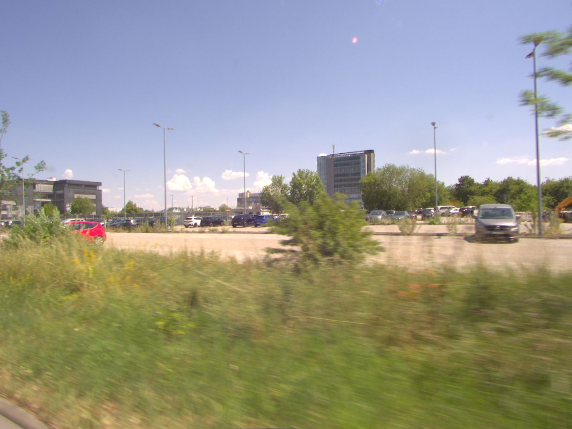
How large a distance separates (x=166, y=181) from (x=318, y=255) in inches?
1182

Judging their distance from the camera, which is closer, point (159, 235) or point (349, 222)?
point (349, 222)

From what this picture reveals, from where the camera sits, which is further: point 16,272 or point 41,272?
point 16,272

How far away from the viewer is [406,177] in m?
58.9

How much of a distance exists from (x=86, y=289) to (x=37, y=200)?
7.80m

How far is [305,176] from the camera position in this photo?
63235 millimetres

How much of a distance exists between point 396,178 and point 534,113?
52.3 m

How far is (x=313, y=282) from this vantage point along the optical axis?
23.0 feet

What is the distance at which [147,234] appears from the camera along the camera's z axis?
30.4 m

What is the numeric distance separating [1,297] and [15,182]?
7976 millimetres

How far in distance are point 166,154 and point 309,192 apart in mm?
31306

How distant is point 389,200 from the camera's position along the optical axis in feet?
184

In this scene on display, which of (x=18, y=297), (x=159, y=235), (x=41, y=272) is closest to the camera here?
(x=18, y=297)

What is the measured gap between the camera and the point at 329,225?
8.41 m

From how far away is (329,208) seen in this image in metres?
8.55

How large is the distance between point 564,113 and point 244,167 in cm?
4705

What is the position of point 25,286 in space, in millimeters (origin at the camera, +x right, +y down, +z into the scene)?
(-5256, 1392, 6796)

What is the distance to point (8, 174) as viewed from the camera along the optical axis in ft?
35.9

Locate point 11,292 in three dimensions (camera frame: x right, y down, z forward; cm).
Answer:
(-527, 145, 647)

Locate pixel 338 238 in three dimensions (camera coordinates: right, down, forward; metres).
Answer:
(1.16, 0.52, 7.83)

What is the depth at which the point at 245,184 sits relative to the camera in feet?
165

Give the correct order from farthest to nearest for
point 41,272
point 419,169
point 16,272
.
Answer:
point 419,169 > point 16,272 > point 41,272

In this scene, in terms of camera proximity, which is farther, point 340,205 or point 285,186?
point 285,186
